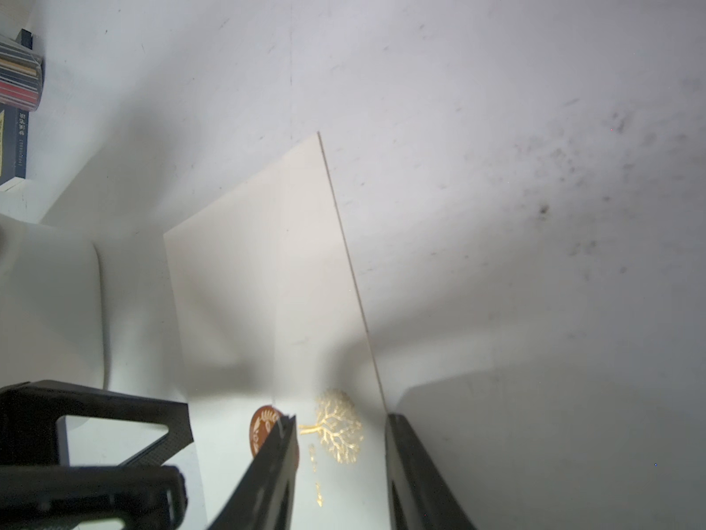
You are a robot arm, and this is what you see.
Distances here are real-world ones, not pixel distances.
Please estimate how far pixel (161,327) lies from pixel (678,489). Approximately 21.5 cm
From where this photo was taken, how far away is pixel (678,489)? Approximately 6.9 cm
What's the 3D distance pixel (569,112) to pixel (406,43)? Approximately 5.4 cm
How far are pixel (478,292) and pixel (456,314) from each other? Approximately 0.9 cm
How far into the scene is pixel (456,314), counting from the camera? Approximately 9.1 cm
From this vantage point, how far off is pixel (322,386)? Approximately 11.4 cm
